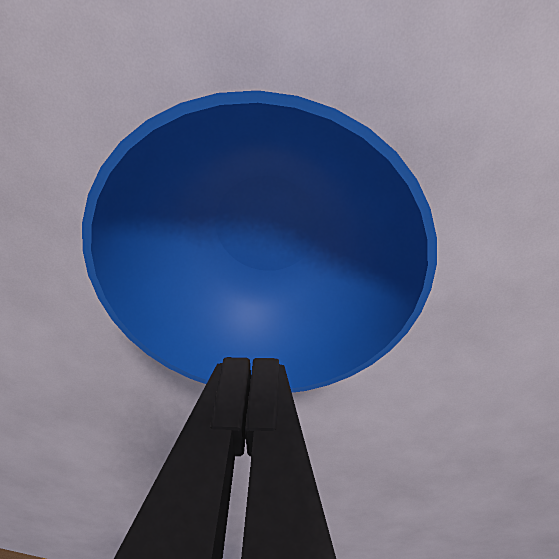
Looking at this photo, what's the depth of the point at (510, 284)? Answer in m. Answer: 0.189 m
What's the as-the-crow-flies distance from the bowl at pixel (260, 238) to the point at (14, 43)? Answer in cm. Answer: 11.8 cm
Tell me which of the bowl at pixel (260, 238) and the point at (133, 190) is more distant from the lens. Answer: the bowl at pixel (260, 238)
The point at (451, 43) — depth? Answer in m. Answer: 0.132 m
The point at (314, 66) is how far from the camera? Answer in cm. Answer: 13.7 cm
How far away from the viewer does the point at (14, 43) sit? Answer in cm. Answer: 13.7 cm
